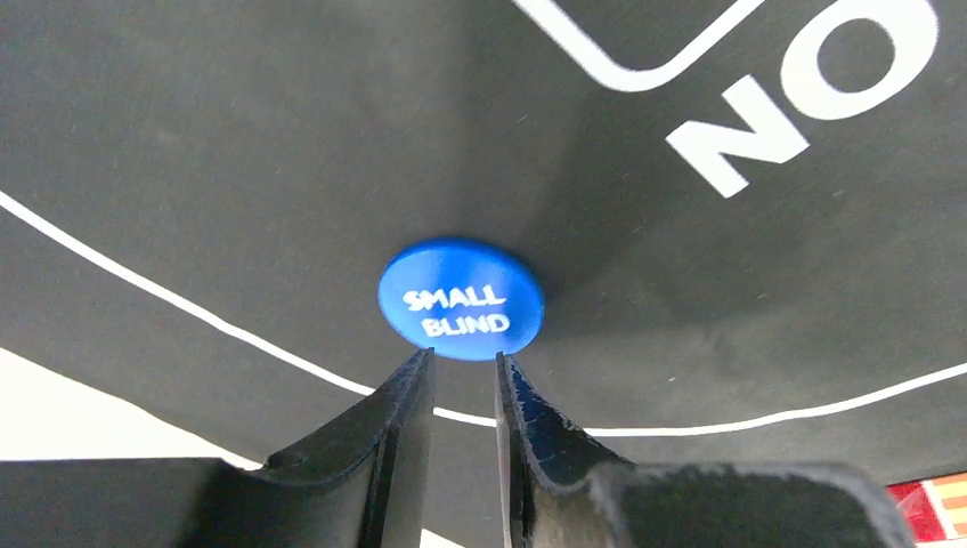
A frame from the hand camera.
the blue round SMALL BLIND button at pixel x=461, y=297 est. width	4.8 centimeters
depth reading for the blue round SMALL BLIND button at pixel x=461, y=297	14.1 centimeters
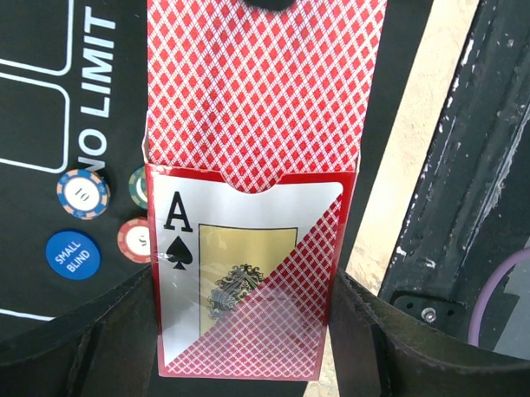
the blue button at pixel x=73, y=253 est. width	4.9 centimeters
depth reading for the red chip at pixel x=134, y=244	31.4 centimeters
